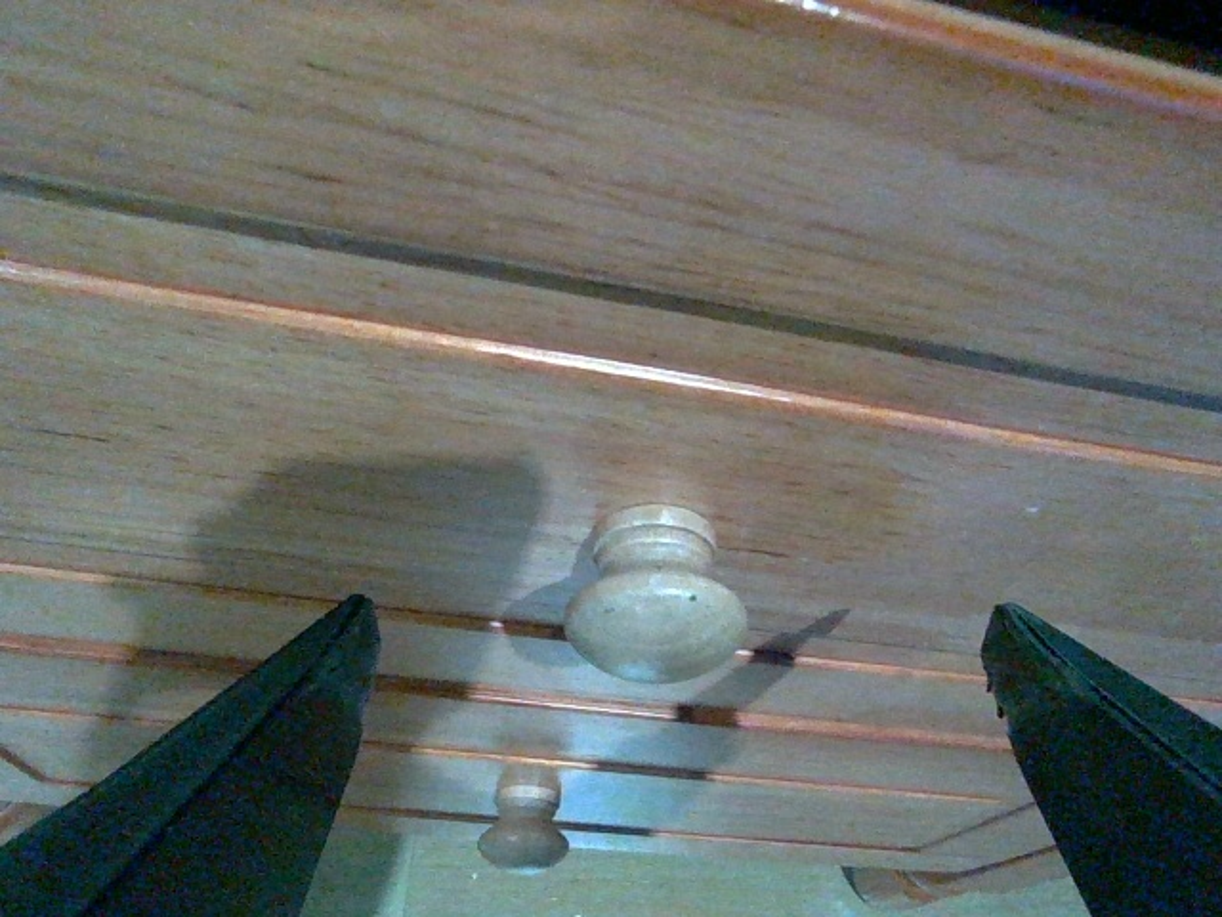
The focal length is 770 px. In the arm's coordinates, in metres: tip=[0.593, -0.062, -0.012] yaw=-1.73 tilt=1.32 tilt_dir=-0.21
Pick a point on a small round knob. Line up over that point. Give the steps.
Small round knob: at (653, 598)
Spot straight below the gripper: (677, 630)
Offset right in the picture ~ -0.006 m
Offset up in the picture ~ -0.004 m
Picture right, in the arm's axes = (cos(yaw), sin(yaw)) = (cos(-1.73), sin(-1.73)) = (-0.159, -0.987)
Picture up, in the arm's axes = (-sin(yaw), cos(yaw)) = (0.987, -0.159)
Move = offset right * picture right + offset up * picture up = -0.006 * (-0.159, -0.987) + (-0.004) * (0.987, -0.159) = (-0.003, 0.007) m
Target = tip + move = (0.593, -0.062) + (-0.003, 0.007) = (0.590, -0.055) m
Distance to move = sqrt((-0.003)**2 + 0.007**2) = 0.008 m
Lined up already (within 0.02 m)? 0.008 < 0.02, so yes
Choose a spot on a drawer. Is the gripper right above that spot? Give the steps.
Drawer: at (384, 440)
Spot straight below the gripper: (677, 630)
Offset right in the picture ~ -0.041 m
Offset up in the picture ~ 0.008 m
Picture right, in the arm's axes = (cos(yaw), sin(yaw)) = (cos(-1.73), sin(-1.73)) = (-0.159, -0.987)
Picture up, in the arm's axes = (-sin(yaw), cos(yaw)) = (0.987, -0.159)
Move = offset right * picture right + offset up * picture up = -0.041 * (-0.159, -0.987) + 0.008 * (0.987, -0.159) = (0.014, 0.039) m
Target = tip + move = (0.593, -0.062) + (0.014, 0.039) = (0.607, -0.023) m
Distance to move = sqrt(0.014**2 + 0.039**2) = 0.041 m
Lined up (within 0.02 m)? 0.041 >= 0.02, so no
